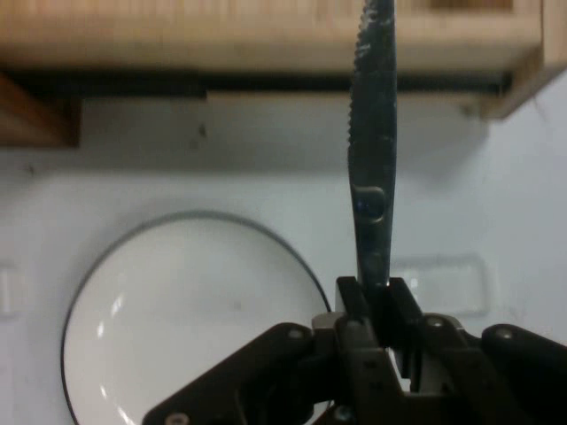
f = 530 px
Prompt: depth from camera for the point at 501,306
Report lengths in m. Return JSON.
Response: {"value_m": 0.356}

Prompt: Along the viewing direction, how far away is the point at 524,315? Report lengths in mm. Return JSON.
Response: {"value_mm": 355}

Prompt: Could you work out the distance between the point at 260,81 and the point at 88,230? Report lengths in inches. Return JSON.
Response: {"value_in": 6.6}

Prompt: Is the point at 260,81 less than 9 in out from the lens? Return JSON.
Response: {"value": false}

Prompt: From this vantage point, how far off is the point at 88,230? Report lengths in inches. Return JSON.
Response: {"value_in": 14.8}

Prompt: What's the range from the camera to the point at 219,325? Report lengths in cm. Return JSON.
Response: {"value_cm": 36.1}

